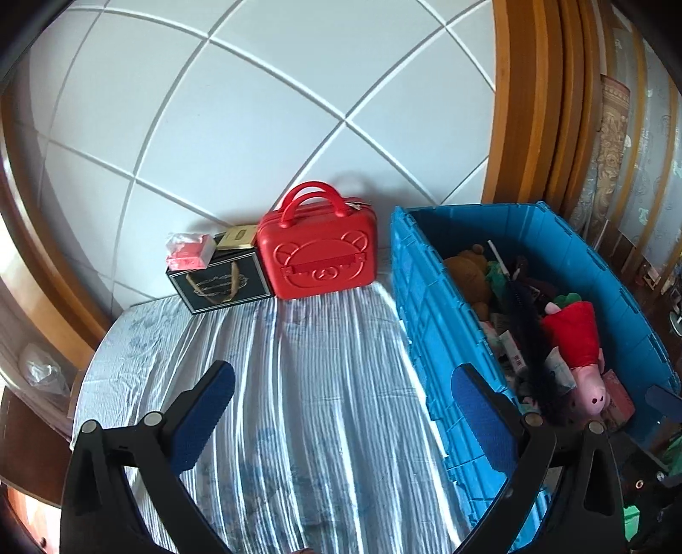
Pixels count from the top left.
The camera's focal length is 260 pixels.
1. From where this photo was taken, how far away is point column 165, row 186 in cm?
about 56.1 centimetres
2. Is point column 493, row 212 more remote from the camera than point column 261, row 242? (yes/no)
no
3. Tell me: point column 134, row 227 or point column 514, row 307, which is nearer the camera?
point column 514, row 307
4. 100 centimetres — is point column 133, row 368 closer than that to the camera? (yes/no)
yes
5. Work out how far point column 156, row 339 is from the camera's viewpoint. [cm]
about 66.7 centimetres
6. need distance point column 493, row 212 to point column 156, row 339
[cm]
about 99.3 centimetres
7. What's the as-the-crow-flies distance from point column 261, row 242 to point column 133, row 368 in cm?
about 57.0 centimetres
